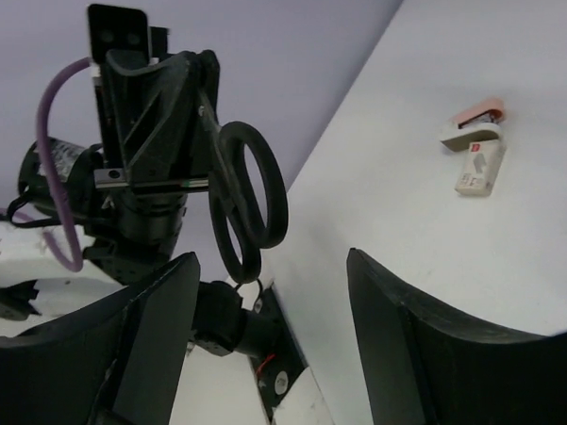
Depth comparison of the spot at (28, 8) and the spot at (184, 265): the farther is the spot at (28, 8).
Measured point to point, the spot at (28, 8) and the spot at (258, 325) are 23.4 inches apart.
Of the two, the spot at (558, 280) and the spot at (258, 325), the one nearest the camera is the spot at (558, 280).
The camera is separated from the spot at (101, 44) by 10.0 inches.
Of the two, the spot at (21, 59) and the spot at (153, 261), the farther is the spot at (21, 59).
